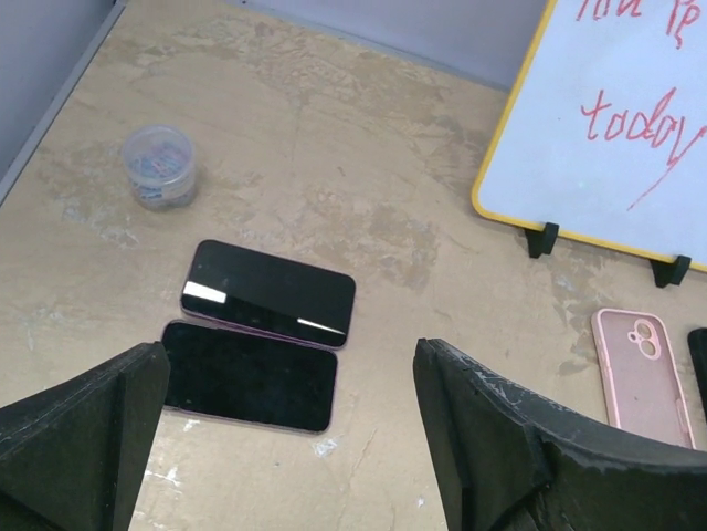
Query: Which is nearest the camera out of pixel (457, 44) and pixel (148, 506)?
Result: Pixel (148, 506)
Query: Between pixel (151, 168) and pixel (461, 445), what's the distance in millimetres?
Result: 347 mm
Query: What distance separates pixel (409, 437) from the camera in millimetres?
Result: 395 mm
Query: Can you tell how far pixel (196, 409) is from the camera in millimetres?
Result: 353 mm
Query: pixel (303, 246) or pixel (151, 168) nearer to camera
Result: Pixel (151, 168)
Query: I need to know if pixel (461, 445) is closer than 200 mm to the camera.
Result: Yes
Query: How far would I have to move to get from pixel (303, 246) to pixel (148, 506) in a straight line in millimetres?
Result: 244 mm
